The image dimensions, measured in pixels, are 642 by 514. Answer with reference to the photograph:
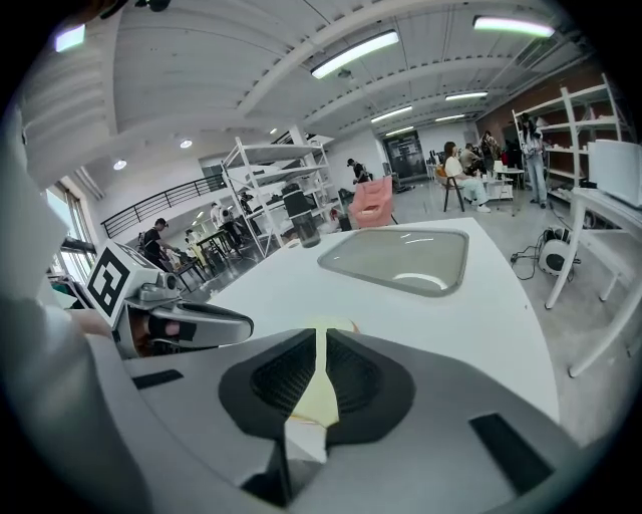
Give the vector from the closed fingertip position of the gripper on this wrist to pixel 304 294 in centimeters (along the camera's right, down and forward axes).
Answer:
(-3.1, 4.2, 24.1)

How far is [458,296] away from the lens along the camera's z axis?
0.185 m

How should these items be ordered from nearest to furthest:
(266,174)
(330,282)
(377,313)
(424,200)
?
(377,313) → (330,282) → (266,174) → (424,200)

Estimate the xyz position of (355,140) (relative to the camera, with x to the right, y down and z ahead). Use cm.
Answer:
(136.1, -444.7, 502.9)

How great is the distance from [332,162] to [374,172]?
1.814m

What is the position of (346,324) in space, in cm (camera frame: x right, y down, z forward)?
(3.6, 9.7, 19.7)

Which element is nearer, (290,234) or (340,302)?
(340,302)

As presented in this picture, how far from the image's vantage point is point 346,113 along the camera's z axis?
3.408 metres

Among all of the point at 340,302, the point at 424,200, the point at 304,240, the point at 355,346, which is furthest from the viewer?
the point at 424,200

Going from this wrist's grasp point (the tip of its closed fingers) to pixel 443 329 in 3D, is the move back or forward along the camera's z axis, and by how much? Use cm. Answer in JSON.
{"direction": "forward", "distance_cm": 4.9}

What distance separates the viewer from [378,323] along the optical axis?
0.210 meters

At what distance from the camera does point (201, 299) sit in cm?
189.3

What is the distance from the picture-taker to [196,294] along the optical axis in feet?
7.011

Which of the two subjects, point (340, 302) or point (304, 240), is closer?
point (340, 302)

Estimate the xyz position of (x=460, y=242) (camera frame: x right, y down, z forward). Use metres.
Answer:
(0.336, -0.028, 0.287)

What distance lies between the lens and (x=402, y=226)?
0.481 meters

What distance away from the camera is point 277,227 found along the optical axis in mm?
2126

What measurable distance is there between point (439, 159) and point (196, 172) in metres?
10.392

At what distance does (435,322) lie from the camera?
170 millimetres

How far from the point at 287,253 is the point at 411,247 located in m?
0.497

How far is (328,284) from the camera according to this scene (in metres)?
0.349

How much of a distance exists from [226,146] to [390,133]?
25.267 ft

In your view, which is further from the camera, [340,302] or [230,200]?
[230,200]

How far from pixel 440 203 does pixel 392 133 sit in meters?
4.304

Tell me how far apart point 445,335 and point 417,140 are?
7.357 meters

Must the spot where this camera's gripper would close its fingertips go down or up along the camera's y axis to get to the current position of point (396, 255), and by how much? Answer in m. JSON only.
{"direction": "up", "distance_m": 0.050}

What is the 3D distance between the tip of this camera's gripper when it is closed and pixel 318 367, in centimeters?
8.9
